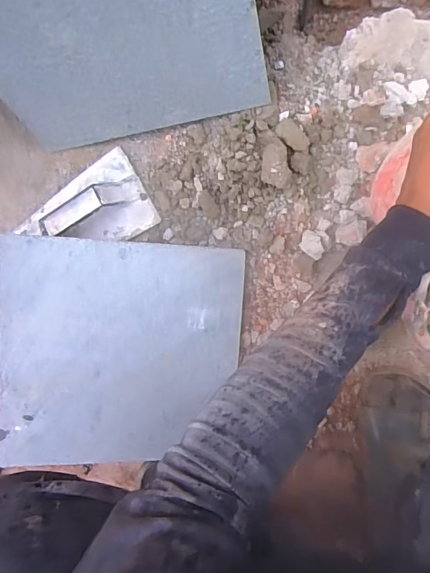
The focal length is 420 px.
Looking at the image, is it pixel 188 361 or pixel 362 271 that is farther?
pixel 188 361

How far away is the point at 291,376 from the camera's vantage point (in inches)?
11.10

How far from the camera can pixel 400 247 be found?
0.906 feet

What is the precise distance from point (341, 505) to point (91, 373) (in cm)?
37.3

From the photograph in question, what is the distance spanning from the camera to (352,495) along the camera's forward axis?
54.8 cm

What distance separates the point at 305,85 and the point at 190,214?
20.8 centimetres

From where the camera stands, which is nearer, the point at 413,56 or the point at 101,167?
the point at 413,56

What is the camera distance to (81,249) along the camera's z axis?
1.699ft

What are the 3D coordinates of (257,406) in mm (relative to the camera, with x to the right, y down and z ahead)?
(29, 81, 279)

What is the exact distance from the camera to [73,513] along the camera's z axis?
0.275m

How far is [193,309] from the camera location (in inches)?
21.64

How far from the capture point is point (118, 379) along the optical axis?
52.9 centimetres

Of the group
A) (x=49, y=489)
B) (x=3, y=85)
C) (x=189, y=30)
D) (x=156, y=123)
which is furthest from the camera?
(x=156, y=123)

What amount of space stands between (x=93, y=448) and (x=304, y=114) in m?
0.496

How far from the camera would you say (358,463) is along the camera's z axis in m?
0.554

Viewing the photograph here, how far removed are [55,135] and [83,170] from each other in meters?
0.053

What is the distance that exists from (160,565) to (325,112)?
48.7 cm

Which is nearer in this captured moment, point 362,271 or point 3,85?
point 362,271

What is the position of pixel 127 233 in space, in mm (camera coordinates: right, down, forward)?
(-117, -71, 564)

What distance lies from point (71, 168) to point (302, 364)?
0.435 metres

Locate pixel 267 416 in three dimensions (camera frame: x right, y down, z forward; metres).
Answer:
(0.036, 0.087, 0.278)

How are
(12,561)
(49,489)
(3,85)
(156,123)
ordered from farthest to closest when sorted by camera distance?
(156,123)
(3,85)
(49,489)
(12,561)

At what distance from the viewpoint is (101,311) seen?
52.4cm
